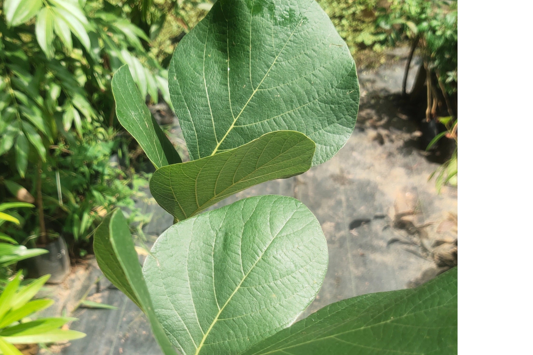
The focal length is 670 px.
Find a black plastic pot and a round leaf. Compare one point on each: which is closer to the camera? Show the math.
Black plastic pot: pixel (50, 262), depth: about 175.2 cm
Round leaf: pixel (235, 275), depth: about 45.9 cm
Comparison: 45.9 < 175.2
Closer to the camera: round leaf
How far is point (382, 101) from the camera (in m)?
2.489
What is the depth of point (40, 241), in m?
1.732
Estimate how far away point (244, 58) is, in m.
0.465
